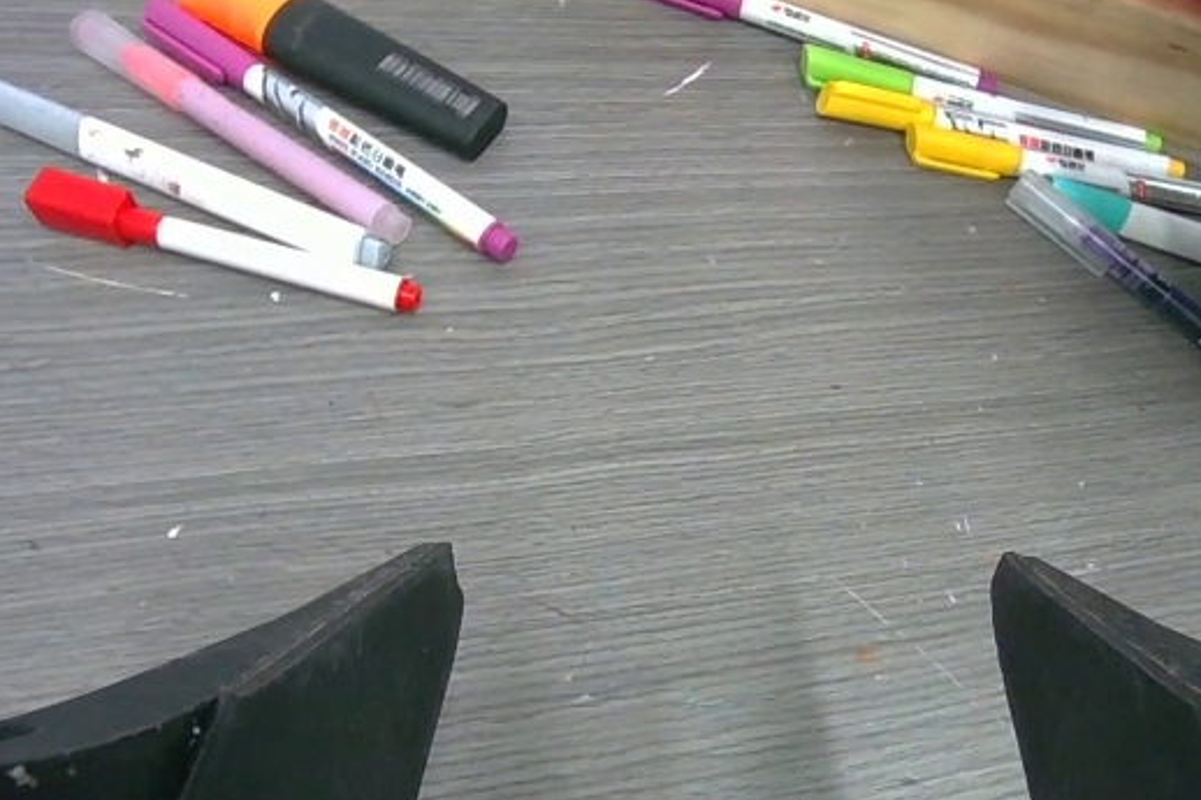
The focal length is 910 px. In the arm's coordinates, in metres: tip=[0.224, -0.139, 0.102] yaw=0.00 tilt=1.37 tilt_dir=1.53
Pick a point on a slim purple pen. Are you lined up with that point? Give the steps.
Slim purple pen: pixel (100, 35)
Going straight down, the gripper lands at: (656, 699)
Offset right in the image ≈ -0.179 m
Offset up in the image ≈ 0.186 m
Image right, in the arm's axes = (cos(yaw), sin(yaw)) = (cos(0.00), sin(0.00)) = (1.000, 0.000)
Image up, in the arm's axes = (-sin(yaw), cos(yaw)) = (0.000, 1.000)
Move = offset right × image right + offset up × image up = -0.179 × (1.000, 0.000) + 0.186 × (0.000, 1.000) = (-0.179, 0.186) m
Goal = tip + move = (0.224, -0.139) + (-0.179, 0.186) = (0.045, 0.047) m
Length of the move = √((-0.179)² + 0.186²) = 0.258 m
Lined up (within 0.02 m)? 0.258 ≥ 0.02, so no
